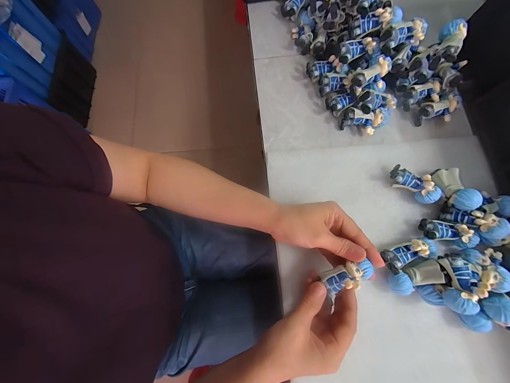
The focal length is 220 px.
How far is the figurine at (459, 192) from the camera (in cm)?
27.8
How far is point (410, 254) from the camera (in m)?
0.26
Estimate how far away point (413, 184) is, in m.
0.27
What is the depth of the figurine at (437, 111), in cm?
31.1
